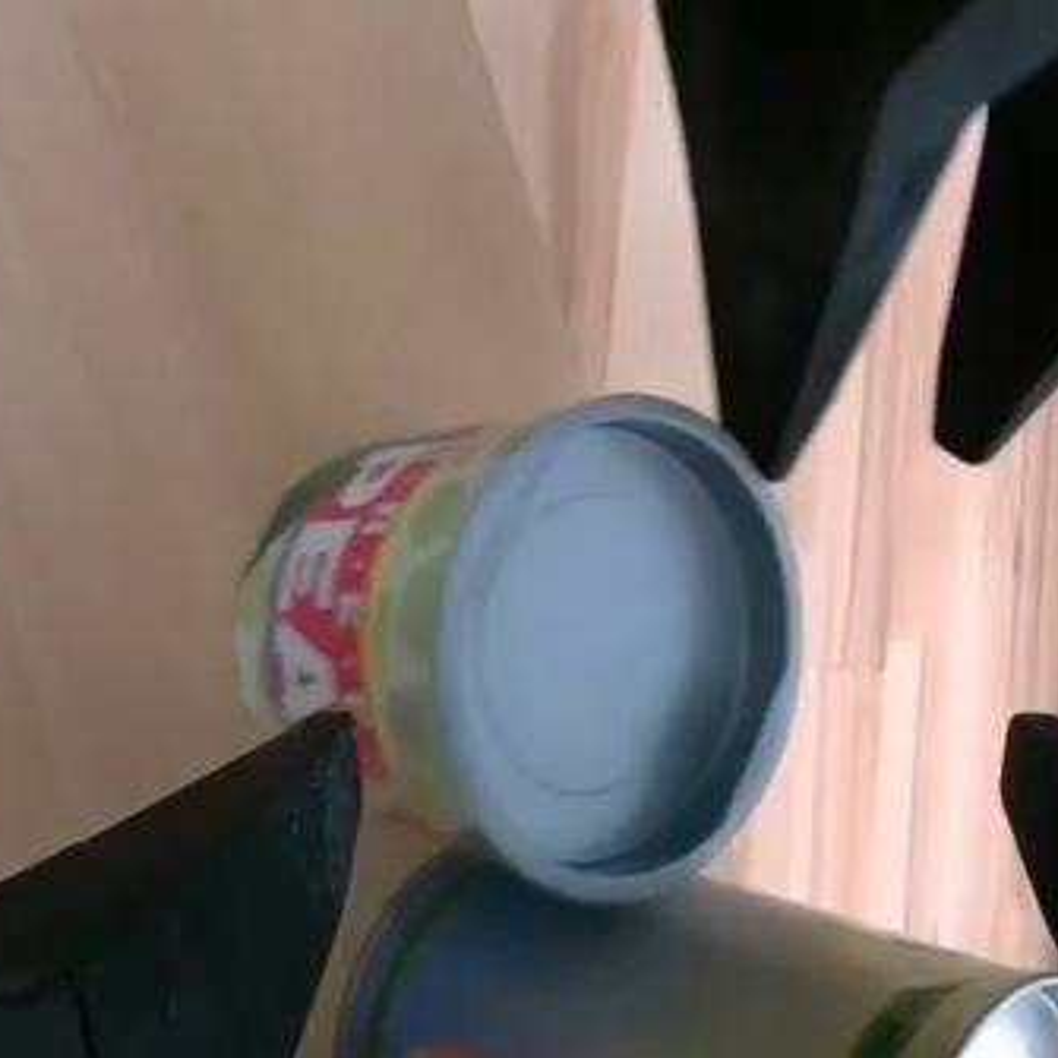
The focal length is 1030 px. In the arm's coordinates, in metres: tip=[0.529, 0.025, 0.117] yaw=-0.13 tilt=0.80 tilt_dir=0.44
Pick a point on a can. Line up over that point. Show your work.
Can: at (522, 595)
Spot straight below the gripper: (559, 728)
Offset right in the image ≈ -0.007 m
Offset up in the image ≈ 0.016 m
Image right, in the arm's axes = (cos(yaw), sin(yaw)) = (cos(-0.13), sin(-0.13)) = (0.992, -0.130)
Image up, in the arm's axes = (-sin(yaw), cos(yaw)) = (0.130, 0.992)
Move = offset right × image right + offset up × image up = -0.007 × (0.992, -0.130) + 0.016 × (0.130, 0.992) = (-0.005, 0.017) m
Target = tip + move = (0.529, 0.025) + (-0.005, 0.017) = (0.524, 0.042) m
Length of the move = √((-0.005)² + 0.017²) = 0.018 m
Lined up before moving (within 0.02 m)? 0.018 < 0.02, so yes
